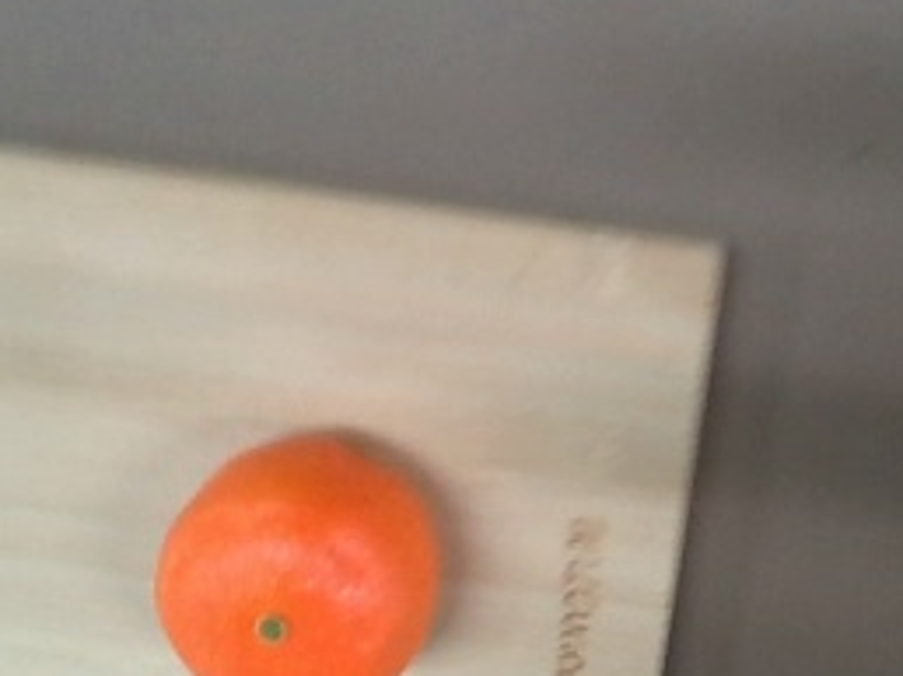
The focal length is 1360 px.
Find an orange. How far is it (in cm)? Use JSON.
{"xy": [299, 565], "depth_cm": 34.7}
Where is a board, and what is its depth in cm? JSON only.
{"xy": [68, 330], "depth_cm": 39.1}
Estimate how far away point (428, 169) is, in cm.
38.3
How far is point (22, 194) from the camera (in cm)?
38.0
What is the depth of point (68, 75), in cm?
38.2
